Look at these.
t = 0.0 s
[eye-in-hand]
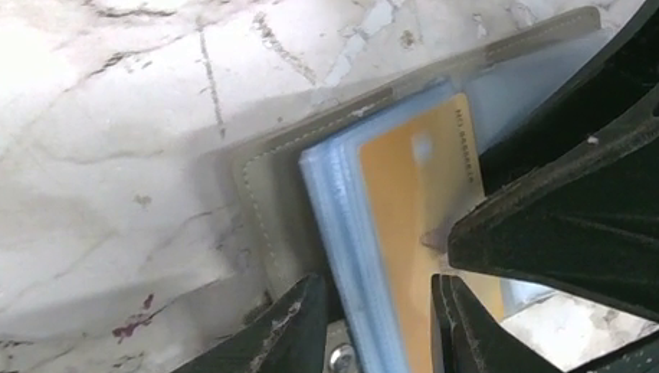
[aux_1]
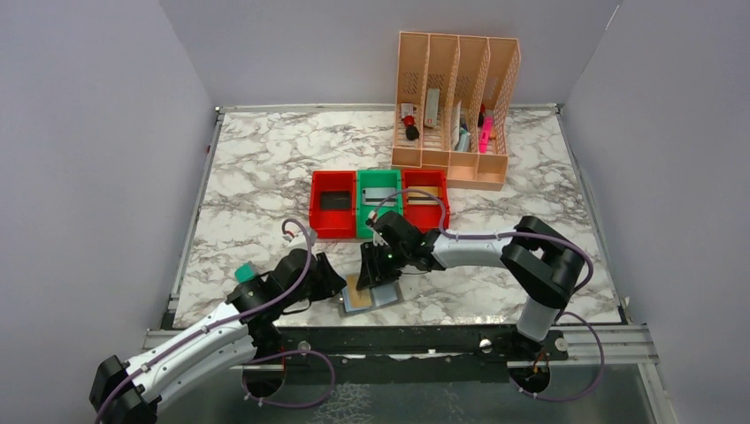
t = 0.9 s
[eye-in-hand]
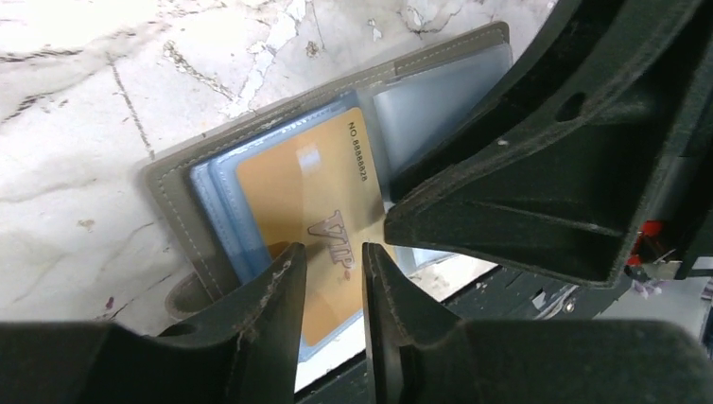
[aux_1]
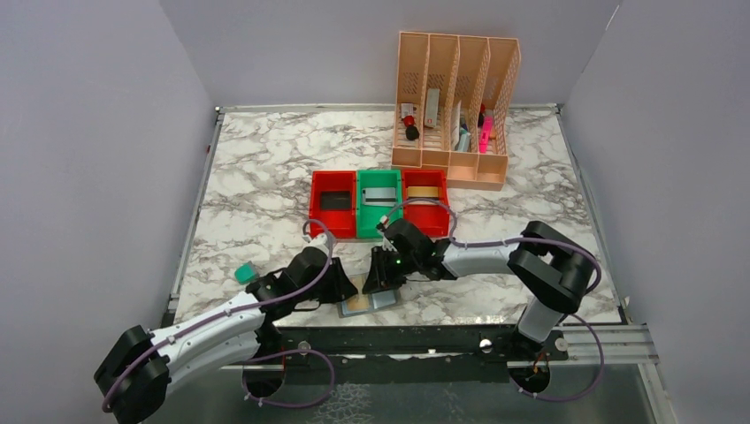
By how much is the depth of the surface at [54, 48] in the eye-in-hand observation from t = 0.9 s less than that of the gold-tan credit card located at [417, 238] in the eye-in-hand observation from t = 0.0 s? 75 millimetres.
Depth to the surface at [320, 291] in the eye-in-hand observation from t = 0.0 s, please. Roughly 131 millimetres.
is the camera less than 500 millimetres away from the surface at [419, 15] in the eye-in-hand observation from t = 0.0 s Yes.
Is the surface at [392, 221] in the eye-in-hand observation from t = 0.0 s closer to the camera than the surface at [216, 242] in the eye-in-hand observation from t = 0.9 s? No.
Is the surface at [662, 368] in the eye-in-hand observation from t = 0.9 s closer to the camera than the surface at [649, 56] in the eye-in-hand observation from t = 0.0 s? Yes.
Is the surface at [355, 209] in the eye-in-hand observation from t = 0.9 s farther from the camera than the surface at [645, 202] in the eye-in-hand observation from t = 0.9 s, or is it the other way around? The surface at [355, 209] in the eye-in-hand observation from t = 0.9 s.
